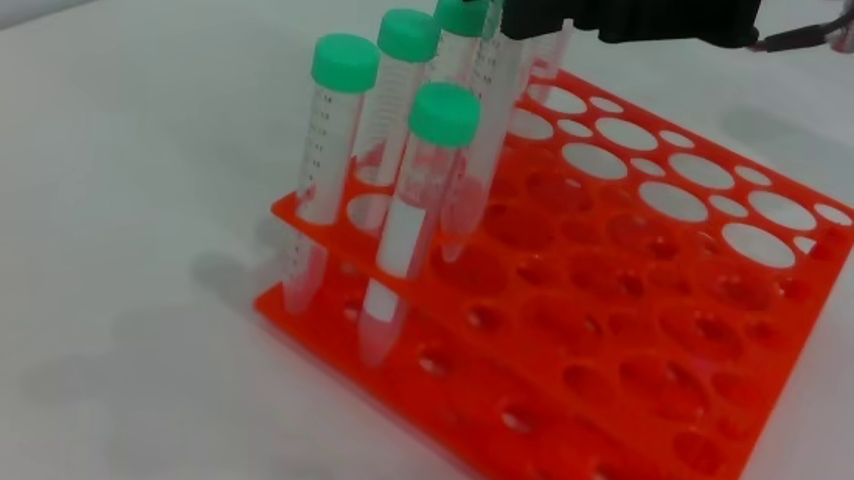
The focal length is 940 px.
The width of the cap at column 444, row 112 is 0.020 meters.
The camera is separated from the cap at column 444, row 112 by 0.276 meters.
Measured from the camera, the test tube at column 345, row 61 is 0.287 meters away.
